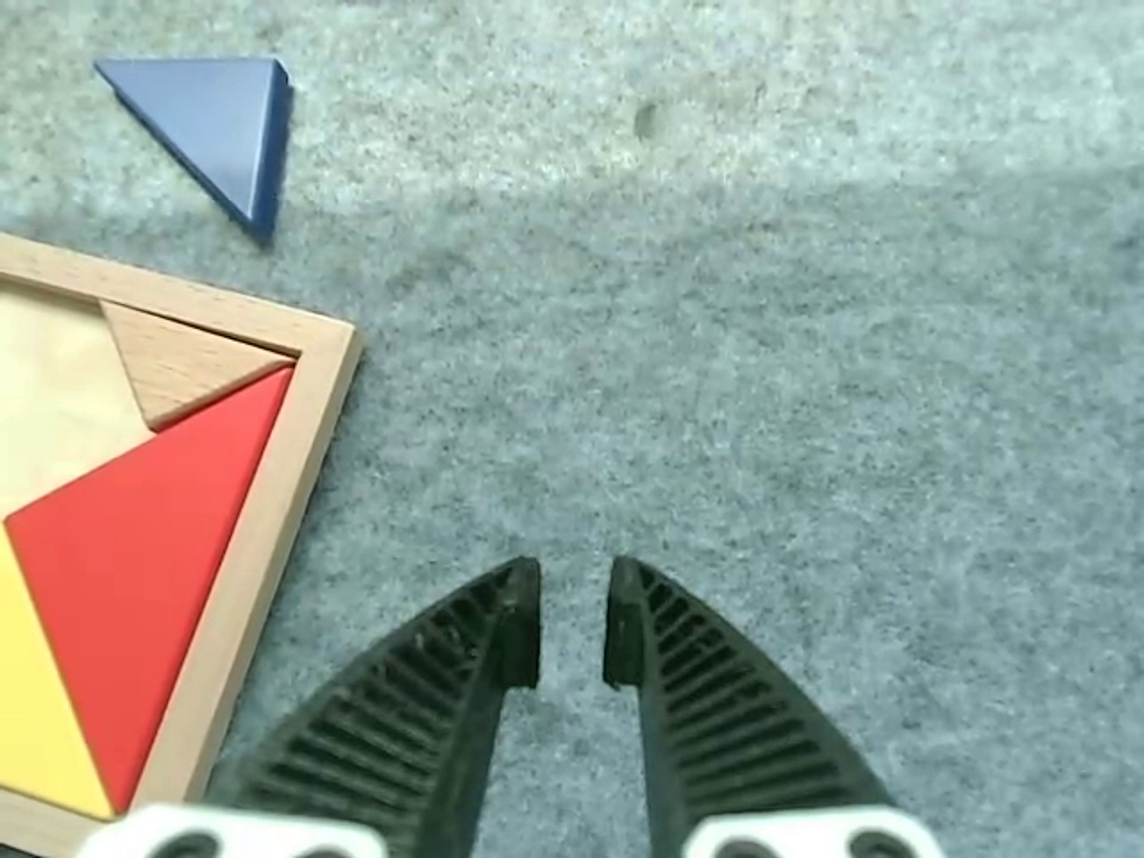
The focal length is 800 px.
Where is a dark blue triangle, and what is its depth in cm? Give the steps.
Location: (217, 111)
Opposite edges: (176, 158), (276, 62)
Size in pixels = sqrt((276 - 176)**2 + (158 - 62)**2) = 139 px
Real size ~ 3.4 cm
Distance = focal length * real size / size in pixels = 800 * 3.4 / 139 = 19.6 cm
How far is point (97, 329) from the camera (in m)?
0.19
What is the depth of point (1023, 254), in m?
0.19
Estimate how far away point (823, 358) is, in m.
0.18
